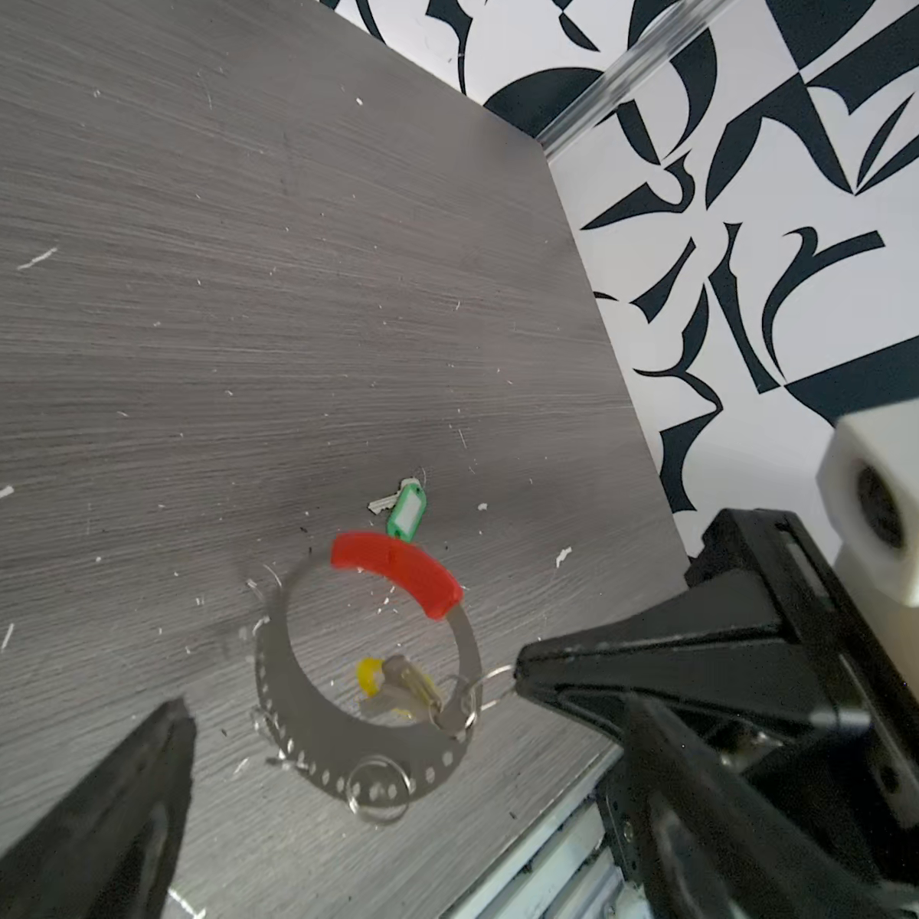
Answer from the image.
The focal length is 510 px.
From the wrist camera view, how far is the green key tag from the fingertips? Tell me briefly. The separation between the fingertips and the green key tag measures 11.0 inches.
